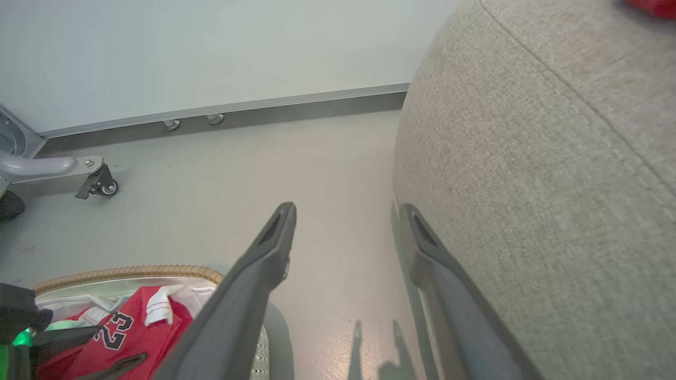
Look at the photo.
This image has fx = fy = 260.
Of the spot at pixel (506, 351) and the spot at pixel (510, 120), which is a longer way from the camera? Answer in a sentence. I'd go with the spot at pixel (510, 120).
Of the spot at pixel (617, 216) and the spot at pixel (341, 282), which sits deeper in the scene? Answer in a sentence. That's the spot at pixel (341, 282).
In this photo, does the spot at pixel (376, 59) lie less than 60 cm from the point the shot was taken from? yes
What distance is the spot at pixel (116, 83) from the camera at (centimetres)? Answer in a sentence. The spot at pixel (116, 83) sits about 48.7 cm away.
